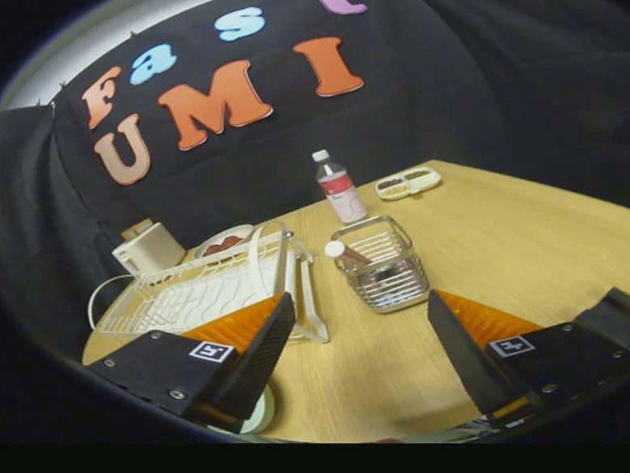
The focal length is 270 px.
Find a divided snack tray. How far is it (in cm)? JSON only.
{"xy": [409, 181], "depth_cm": 61.2}
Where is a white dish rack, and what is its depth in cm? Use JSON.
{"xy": [188, 297], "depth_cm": 43.8}
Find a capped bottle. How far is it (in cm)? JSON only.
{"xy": [339, 187], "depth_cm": 50.3}
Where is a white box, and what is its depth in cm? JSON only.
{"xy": [148, 248], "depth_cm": 57.8}
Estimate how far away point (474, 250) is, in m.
0.303
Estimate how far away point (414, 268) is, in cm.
24.9
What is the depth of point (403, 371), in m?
0.187
